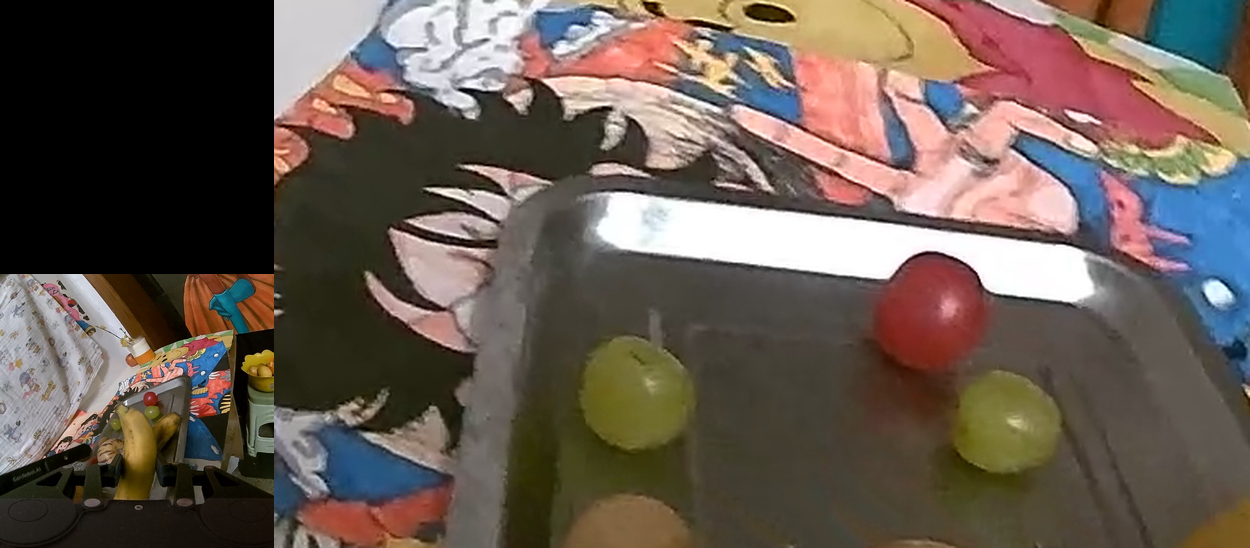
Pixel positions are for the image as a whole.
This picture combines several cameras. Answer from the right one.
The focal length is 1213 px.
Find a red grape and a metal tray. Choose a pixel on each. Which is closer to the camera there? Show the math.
Red grape: pixel (929, 308), depth ≈ 31.5 cm
Metal tray: pixel (836, 232), depth ≈ 35.7 cm
Compare the depths: 31.5 < 35.7
Closer to the camera: red grape
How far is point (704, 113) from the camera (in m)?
0.404
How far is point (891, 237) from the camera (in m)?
0.363
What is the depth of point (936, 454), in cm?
29.8
